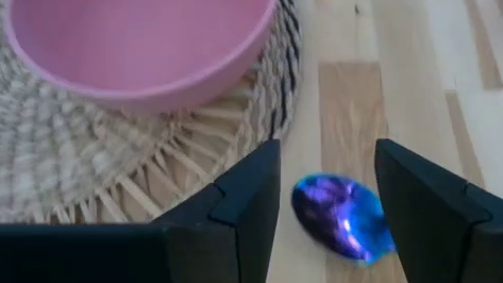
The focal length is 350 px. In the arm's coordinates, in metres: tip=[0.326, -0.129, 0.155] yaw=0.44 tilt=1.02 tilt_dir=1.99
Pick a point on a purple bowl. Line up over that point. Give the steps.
Purple bowl: at (342, 216)
Going straight down, the gripper lands at: (313, 243)
Error right in the image ≈ 0.015 m
Error up in the image ≈ 0.012 m
Image right, in the arm's axes = (cos(yaw), sin(yaw)) = (cos(0.44), sin(0.44)) = (0.905, 0.426)
Image up, in the arm's axes = (-sin(yaw), cos(yaw)) = (-0.426, 0.905)
Move = error right · image right + error up · image up = 0.015 · (0.905, 0.426) + 0.012 · (-0.426, 0.905) = (0.008, 0.017) m
New position = tip + move = (0.326, -0.129) + (0.008, 0.017) = (0.334, -0.112) m
Distance to move = √(0.008² + 0.017²) = 0.019 m
Lined up before moving (within 0.02 m)? 0.019 < 0.02, so yes
